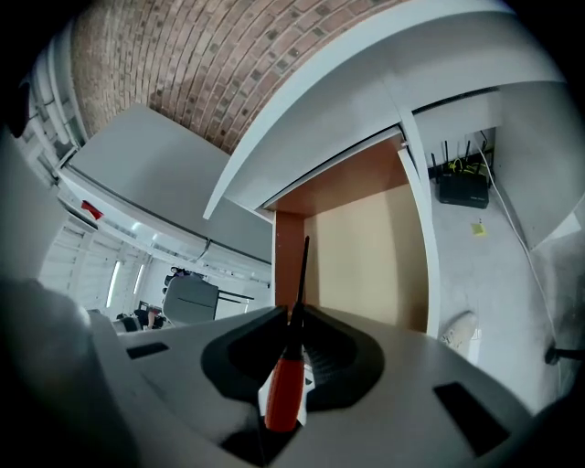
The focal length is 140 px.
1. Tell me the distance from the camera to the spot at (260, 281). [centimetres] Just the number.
124.5
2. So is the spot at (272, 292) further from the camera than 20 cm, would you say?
Yes
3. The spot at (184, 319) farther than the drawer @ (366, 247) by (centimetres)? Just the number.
53.3
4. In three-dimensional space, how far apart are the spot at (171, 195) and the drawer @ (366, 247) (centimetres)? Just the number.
73.7
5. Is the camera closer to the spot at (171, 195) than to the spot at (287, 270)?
No
